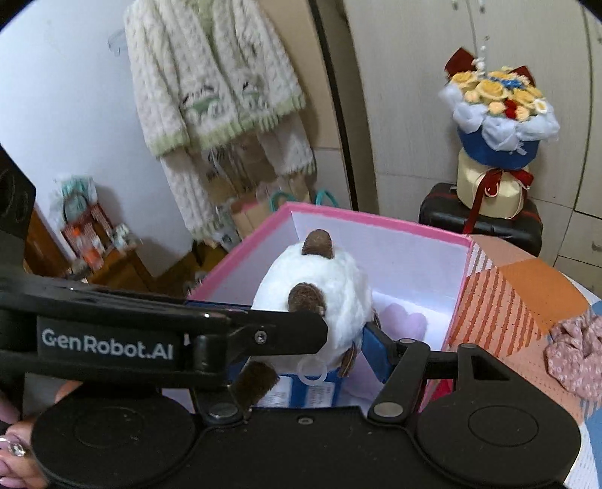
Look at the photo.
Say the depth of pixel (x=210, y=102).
Roughly 68.8 cm.
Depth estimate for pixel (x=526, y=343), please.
Roughly 22.7 cm.
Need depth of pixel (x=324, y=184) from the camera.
Roughly 119.7 cm.
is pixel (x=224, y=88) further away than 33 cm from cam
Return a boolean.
True
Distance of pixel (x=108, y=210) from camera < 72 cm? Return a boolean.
False
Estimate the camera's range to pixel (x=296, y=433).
Roughly 5.1 cm.
